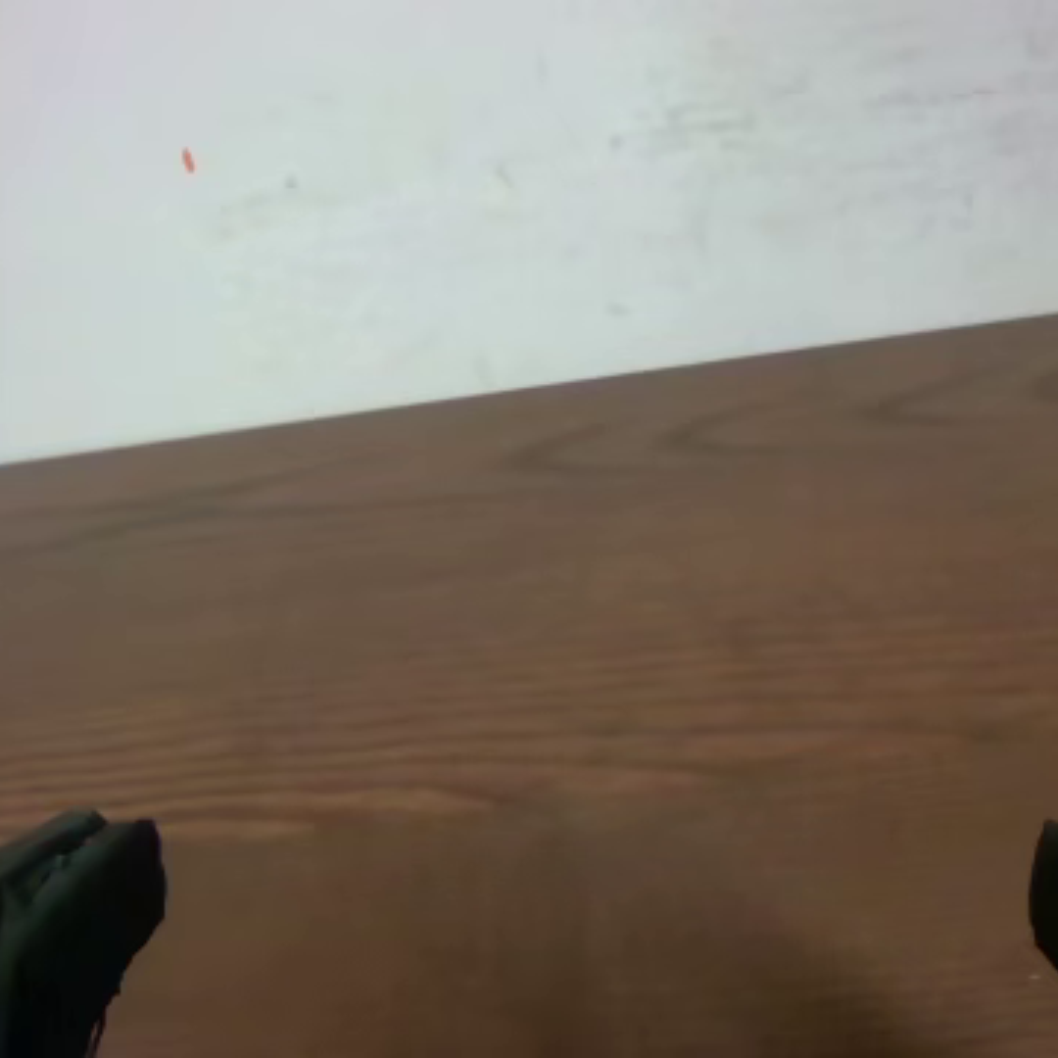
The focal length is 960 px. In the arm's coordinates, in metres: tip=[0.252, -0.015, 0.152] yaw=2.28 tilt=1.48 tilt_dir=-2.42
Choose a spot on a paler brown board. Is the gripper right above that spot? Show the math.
Paler brown board: at (601, 689)
Spot straight below the gripper: below the picture
Error right in the picture: about -0.022 m
Error up in the picture: about 0.217 m
Picture right, in the arm's axes = (cos(yaw), sin(yaw)) = (cos(2.28), sin(2.28)) = (-0.651, 0.759)
Picture up, in the arm's axes = (-sin(yaw), cos(yaw)) = (-0.759, -0.651)
Move = error right * picture right + error up * picture up = -0.022 * (-0.651, 0.759) + 0.217 * (-0.759, -0.651) = (-0.150, -0.158) m
Goal = tip + move = (0.252, -0.015) + (-0.150, -0.158) = (0.102, -0.173) m
Distance to move = sqrt((-0.150)^2 + (-0.158)^2) = 0.218 m
Lined up (within 0.02 m)? 0.218 >= 0.02, so no
